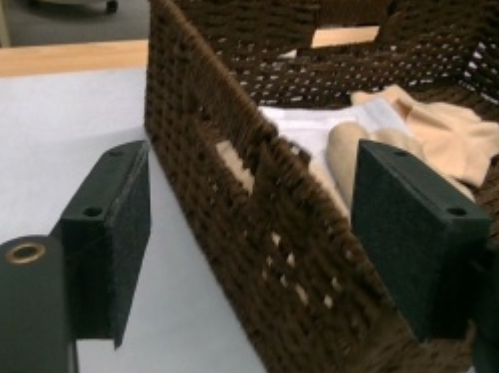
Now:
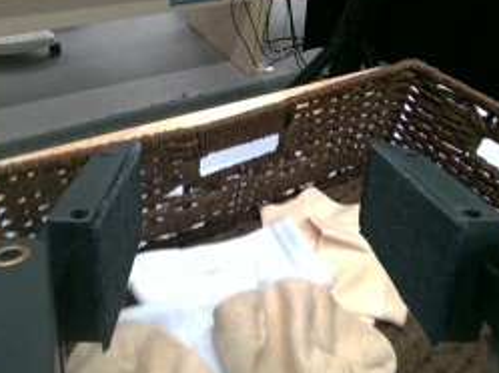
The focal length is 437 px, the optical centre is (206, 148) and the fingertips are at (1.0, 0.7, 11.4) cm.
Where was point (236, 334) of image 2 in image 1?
[350, 147]
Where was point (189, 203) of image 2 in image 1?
[299, 67]
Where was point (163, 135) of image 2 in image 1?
out of view
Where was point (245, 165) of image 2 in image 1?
[348, 47]
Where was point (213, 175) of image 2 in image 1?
[321, 49]
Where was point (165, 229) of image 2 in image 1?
[272, 92]
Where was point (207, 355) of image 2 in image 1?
[323, 168]
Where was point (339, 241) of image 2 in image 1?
[426, 119]
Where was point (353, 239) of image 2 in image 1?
[439, 118]
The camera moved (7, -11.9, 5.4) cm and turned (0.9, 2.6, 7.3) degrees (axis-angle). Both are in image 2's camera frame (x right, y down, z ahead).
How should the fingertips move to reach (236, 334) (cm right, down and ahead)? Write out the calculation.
Match in image 1: (350, 147)
Lens distortion: small
Corrected for the turn = (350, 147) rotated by (-0.9, -2.6, -7.3) degrees = (328, 137)
Disparity in y = 137 - 334 = -197 px
Pixels from centre = 137 - 148 = -11 px
Depth = (focal length * move down - pixels from centre * move ahead) / disparity = (437 * (-11.9) - (-11) * 5.4) / (-197) = (-5200.3 - (-59.4)) / (-197) = -5140.9 / (-197) = 26.1 cm
Right of the camera = (x - centre x) * depth / focal length = (236 - 206) * 26.1 / 437 = 1.8 cm
Down from the camera = (y - centre y) * depth / focal length = (334 - 148) * 26.1 / 437 = 11.1 cm
From the fingertips = (right, down, depth) - fingertips = (1.8, 11.1, 26.1) - (1.0, 0.7, 11.4) = (0.8, 10.4, 14.7) cm
Is that point where the fingertips would close? no
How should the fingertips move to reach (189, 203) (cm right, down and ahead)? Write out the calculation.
Match in image 1: (299, 67)
Lens distortion: small
Corrected for the turn = (299, 67) rotated by (-0.9, -2.6, -7.3) degrees = (268, 65)
Disparity in y = 65 - 203 = -138 px
Pixels from centre = 65 - 148 = -83 px
Depth = (focal length * move down - pixels from centre * move ahead) / disparity = (437 * (-11.9) - (-83) * 5.4) / (-138) = (-5200.3 - (-448.2)) / (-138) = -4752.1 / (-138) = 34.4 cm
Right of the camera = (x - centre x) * depth / focal length = (189 - 206) * 34.4 / 437 = -1.3 cm
Down from the camera = (y - centre y) * depth / focal length = (203 - 148) * 34.4 / 437 = 4.3 cm
From the fingertips = (right, down, depth) - fingertips = (-1.3, 4.3, 34.4) - (1.0, 0.7, 11.4) = (-2.3, 3.6, 23.0) cm
Is that point where the fingertips would close? no
